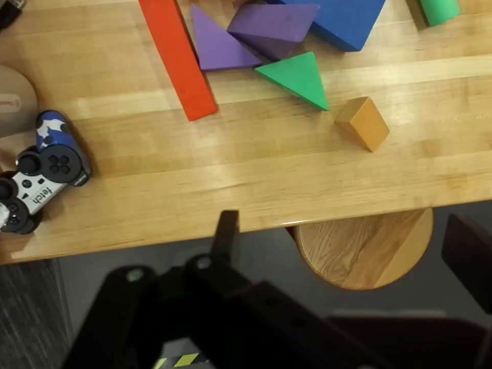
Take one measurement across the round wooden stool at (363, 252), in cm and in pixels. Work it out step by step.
True span ≈ 30.3 cm
Opposite edges: (304, 261), (428, 244)
Span in the image = √((428 − 304)² + (261 − 244)²) = 125 px
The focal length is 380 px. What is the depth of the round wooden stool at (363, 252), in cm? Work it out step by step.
Distance from the camera = focal length × true span ÷ span in the image = 380 × 30.3 ÷ 125 = 92.1 cm
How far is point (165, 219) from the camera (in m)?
0.51
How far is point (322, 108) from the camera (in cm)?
46.9
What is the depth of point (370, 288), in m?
0.91
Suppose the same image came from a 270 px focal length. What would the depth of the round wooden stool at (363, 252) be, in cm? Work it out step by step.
Distance from the camera = focal length × true span ÷ span in the image = 270 × 30.3 ÷ 125 = 65.4 cm
